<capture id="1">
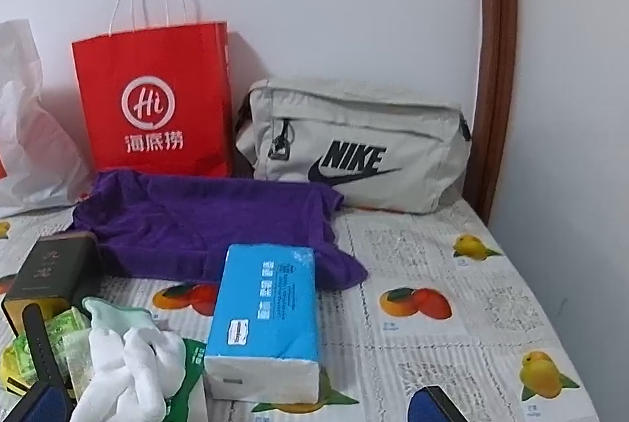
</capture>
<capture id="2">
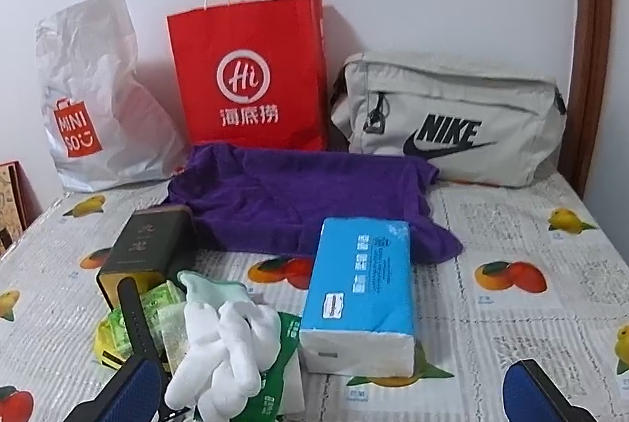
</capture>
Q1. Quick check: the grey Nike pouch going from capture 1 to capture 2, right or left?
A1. right

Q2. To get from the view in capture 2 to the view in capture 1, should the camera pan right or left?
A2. right

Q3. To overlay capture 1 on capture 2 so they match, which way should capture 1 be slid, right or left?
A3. right

